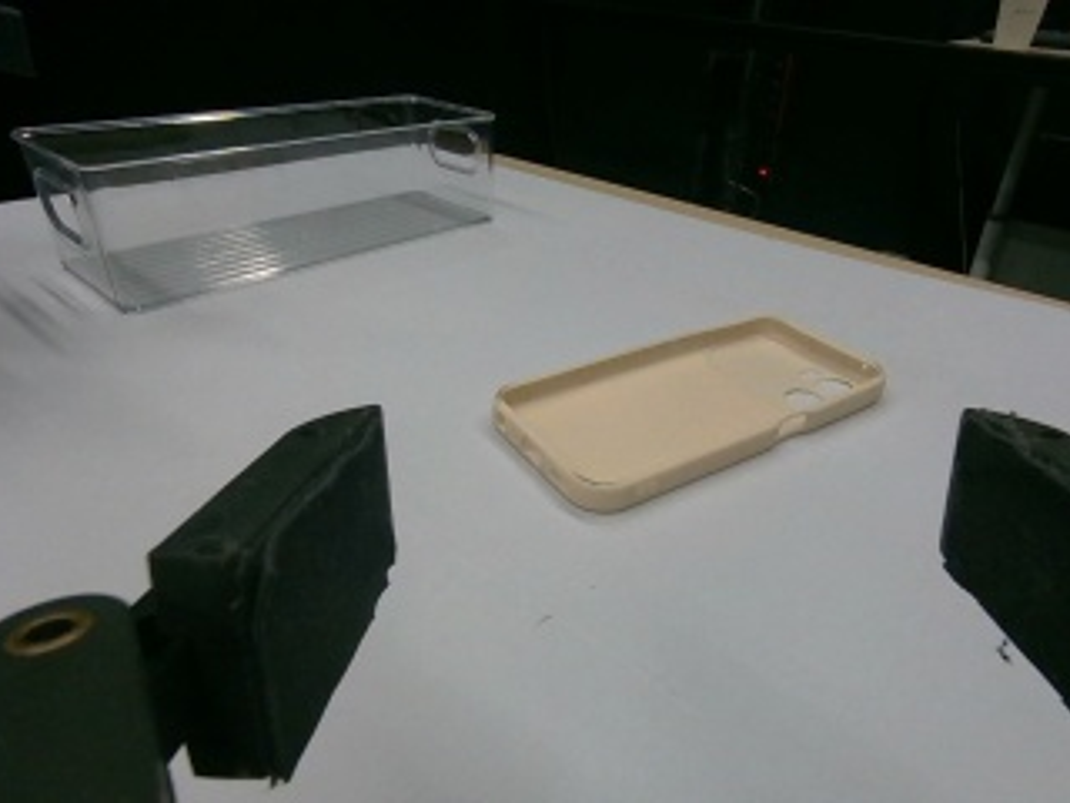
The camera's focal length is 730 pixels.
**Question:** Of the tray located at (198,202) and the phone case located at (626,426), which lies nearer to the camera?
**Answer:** The phone case.

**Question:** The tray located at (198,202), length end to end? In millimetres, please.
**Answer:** Roughly 252 mm.

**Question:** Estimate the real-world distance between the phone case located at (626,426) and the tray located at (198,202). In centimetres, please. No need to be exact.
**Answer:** Roughly 26 cm.

